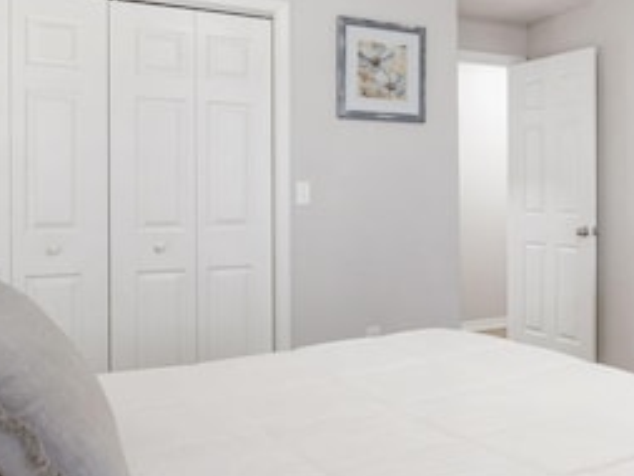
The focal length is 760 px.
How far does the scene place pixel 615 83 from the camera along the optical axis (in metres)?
4.18

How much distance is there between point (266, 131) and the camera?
3.77m

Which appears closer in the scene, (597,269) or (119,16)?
(119,16)

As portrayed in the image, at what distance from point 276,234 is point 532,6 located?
7.25ft

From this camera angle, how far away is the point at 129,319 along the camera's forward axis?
11.7ft

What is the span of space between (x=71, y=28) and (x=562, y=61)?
2.77 m

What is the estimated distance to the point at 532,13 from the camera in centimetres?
469

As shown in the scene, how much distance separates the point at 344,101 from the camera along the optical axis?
12.6 ft

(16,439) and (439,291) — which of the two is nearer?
(16,439)

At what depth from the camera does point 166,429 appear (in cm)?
170

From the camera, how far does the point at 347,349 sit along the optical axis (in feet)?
7.73

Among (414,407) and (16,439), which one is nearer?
(16,439)

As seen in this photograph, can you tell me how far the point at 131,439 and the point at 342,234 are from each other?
7.72 feet

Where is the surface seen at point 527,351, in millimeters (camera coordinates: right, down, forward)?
(629, 337, 2191)

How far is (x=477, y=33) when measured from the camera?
15.9 feet

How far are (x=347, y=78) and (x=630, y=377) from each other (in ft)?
7.83

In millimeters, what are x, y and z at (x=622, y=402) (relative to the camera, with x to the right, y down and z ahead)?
(700, 375, 1659)

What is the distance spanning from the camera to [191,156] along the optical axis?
3.64 metres

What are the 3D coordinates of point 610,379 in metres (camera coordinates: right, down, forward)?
(0.75, 0.36, 1.85)

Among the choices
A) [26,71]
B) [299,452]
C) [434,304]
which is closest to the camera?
[299,452]

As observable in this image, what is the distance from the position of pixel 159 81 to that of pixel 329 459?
8.21ft

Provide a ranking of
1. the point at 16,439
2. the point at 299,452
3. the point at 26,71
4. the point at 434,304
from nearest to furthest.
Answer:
the point at 16,439, the point at 299,452, the point at 26,71, the point at 434,304

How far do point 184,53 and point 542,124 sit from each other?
7.68 ft
